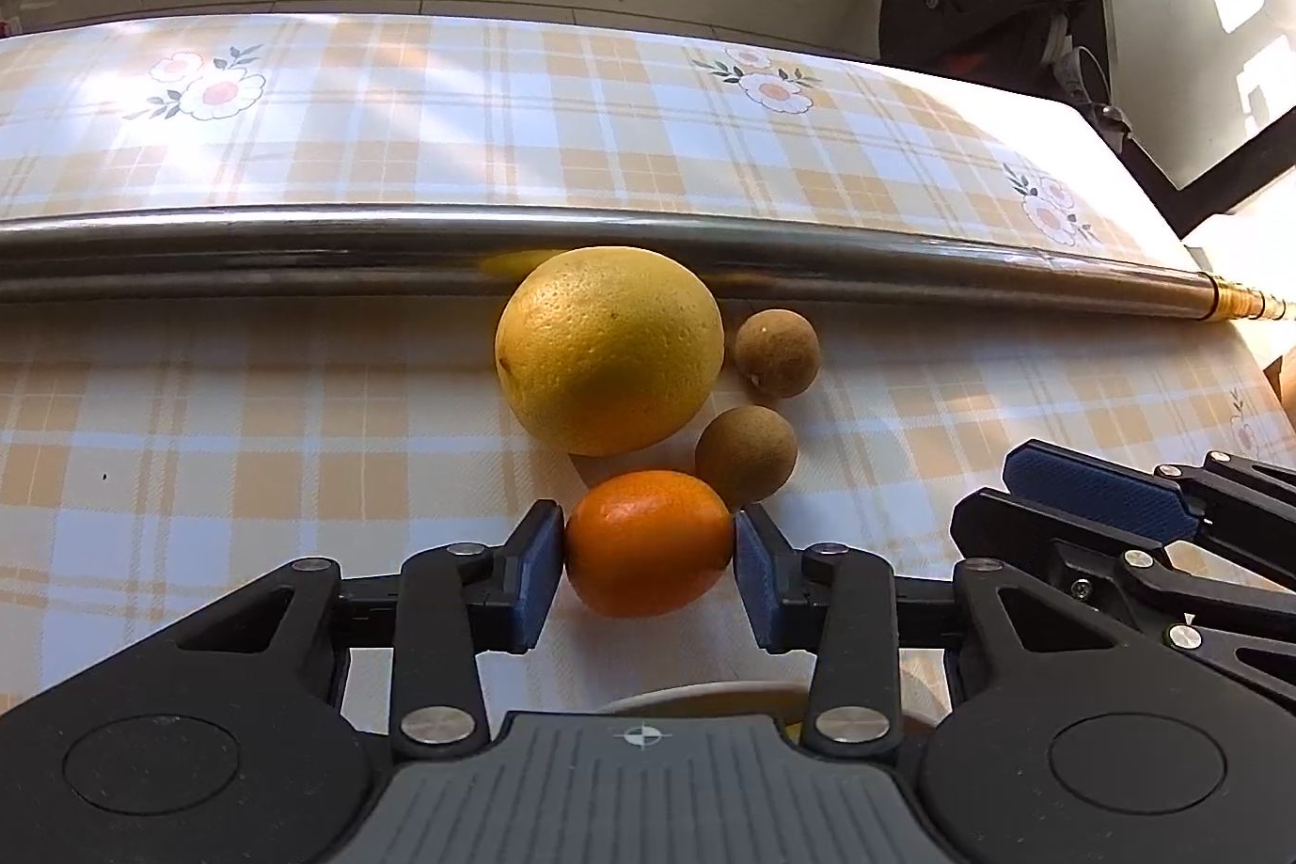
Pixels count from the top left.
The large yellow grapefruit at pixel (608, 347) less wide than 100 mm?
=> Yep
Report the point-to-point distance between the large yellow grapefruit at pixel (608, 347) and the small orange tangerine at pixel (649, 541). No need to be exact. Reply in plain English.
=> Roughly 49 mm in a straight line.
